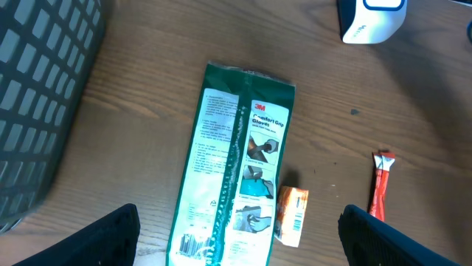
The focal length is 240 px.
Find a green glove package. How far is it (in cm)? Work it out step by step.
Pixel: (222, 232)
Edges: (186, 163), (277, 181)
Size in pixels = sqrt((277 - 186)^2 + (181 - 163)^2) = 93 px
True size ≈ 12.9 cm
Depth = focal length * true size / size in pixels = 240 * 12.9 / 93 = 33.3 cm
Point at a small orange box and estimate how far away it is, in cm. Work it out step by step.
Pixel: (292, 202)
Edges: (284, 244), (295, 187)
Size in pixels = sqrt((295 - 284)^2 + (244 - 187)^2) = 58 px
True size ≈ 7.5 cm
Depth = focal length * true size / size in pixels = 240 * 7.5 / 58 = 31.0 cm
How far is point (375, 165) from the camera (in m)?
0.398
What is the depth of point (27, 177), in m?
0.262
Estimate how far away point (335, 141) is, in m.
0.398
